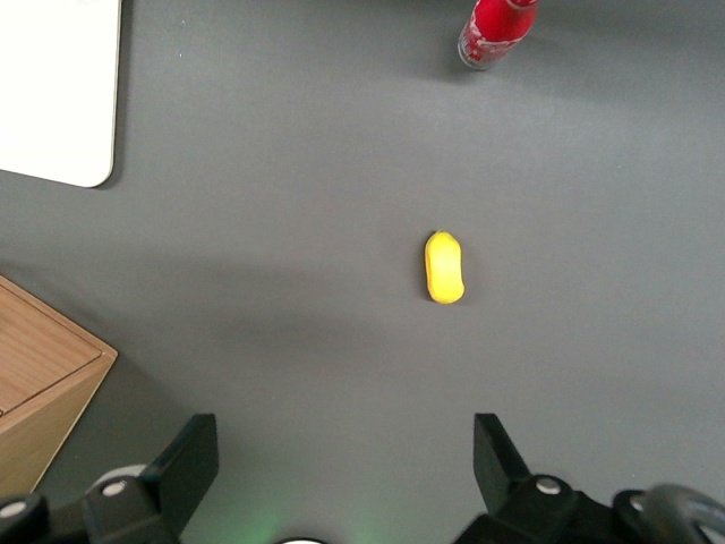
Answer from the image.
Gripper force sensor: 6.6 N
**Question:** Let me know the depth of the coke bottle seen at x=496, y=30. (Unit: cm) Just the number.
**Answer:** 36.5

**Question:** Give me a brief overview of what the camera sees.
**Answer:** A small yellow object lies on a plain grey surface, with part of a red and white item at the top edge. A white panel with a rounded corner and a wooden box-like object are partly visible on the left. Black gripper parts show along the bottom.

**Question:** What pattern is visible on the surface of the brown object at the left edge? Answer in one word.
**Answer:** Woodgrain

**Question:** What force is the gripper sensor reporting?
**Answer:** The gripper force sensor reads 6.6 N.

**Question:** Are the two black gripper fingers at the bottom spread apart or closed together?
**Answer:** Spread apart

